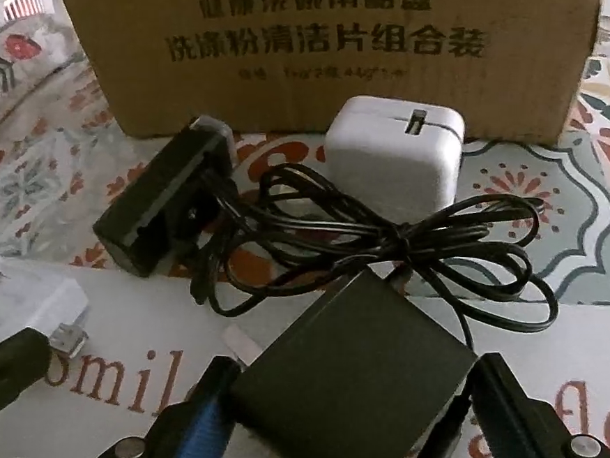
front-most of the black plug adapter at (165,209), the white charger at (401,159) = white charger
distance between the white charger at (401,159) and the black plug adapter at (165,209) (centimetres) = 8.8
